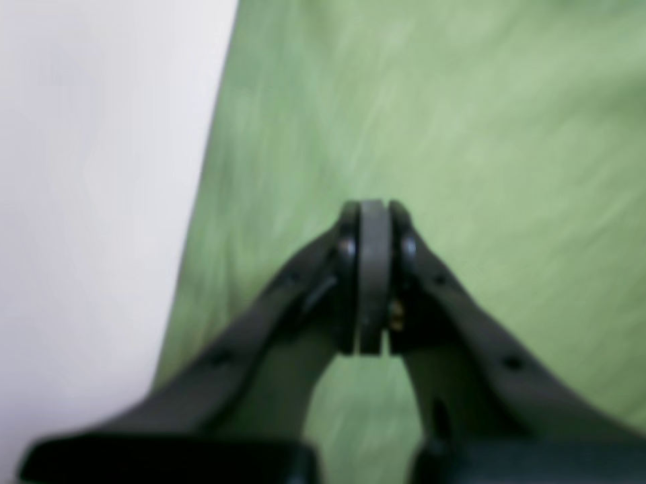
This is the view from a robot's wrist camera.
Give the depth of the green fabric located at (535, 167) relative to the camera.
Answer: The depth is 7.3 inches.
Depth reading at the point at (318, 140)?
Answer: I'd estimate 7.0 inches.
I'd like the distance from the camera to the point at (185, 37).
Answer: Close to 6.8 inches.
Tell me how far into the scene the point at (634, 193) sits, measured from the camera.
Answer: That's 7.4 inches.
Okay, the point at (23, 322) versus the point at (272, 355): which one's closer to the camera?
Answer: The point at (272, 355) is closest.
